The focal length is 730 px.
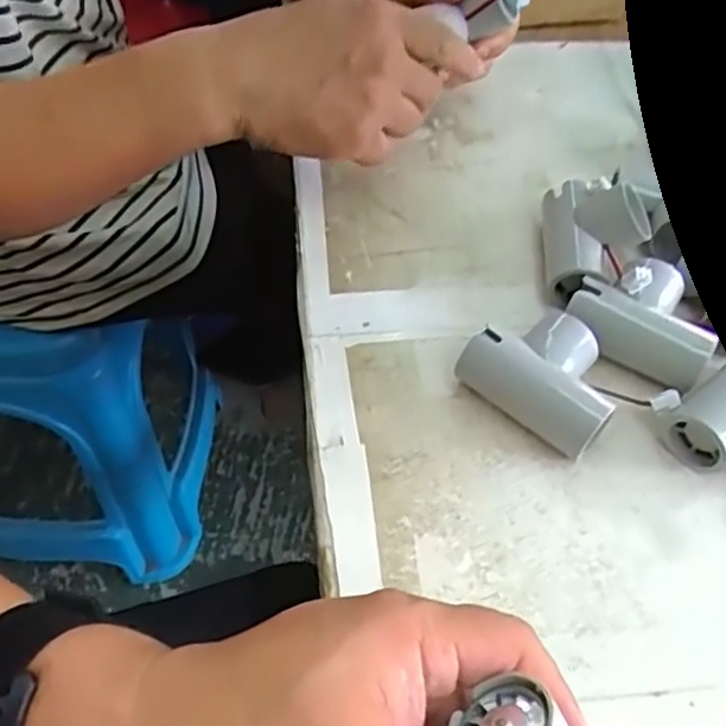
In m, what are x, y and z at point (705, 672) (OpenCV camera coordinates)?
(0.139, 0.126, 0.299)

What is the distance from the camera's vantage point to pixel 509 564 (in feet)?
1.070

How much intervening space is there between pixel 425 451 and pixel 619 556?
10.0 cm

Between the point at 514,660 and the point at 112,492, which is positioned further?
the point at 112,492

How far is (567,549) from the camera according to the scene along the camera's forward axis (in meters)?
0.332

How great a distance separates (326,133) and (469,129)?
154 mm

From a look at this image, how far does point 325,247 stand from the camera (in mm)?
438

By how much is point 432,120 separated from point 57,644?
1.351ft

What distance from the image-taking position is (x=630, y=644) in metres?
0.305

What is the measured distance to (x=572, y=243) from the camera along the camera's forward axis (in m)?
0.409

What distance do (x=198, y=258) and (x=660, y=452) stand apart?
460 mm

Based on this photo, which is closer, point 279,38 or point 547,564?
point 547,564

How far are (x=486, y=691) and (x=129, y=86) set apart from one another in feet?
1.066

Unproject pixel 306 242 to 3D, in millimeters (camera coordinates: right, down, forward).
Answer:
(-34, -72, 441)

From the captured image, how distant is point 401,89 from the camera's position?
1.352 ft

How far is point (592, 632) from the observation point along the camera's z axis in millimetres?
307

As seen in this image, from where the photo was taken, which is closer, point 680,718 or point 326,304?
point 680,718

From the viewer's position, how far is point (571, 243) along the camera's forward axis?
1.343 feet

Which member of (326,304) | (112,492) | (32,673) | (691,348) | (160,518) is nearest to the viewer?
(32,673)

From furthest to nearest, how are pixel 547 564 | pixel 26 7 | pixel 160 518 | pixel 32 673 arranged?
pixel 160 518 > pixel 26 7 > pixel 547 564 > pixel 32 673

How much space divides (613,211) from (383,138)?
13.8 cm

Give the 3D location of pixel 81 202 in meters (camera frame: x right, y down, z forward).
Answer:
(-0.167, -0.095, 0.436)

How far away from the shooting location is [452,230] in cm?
44.9
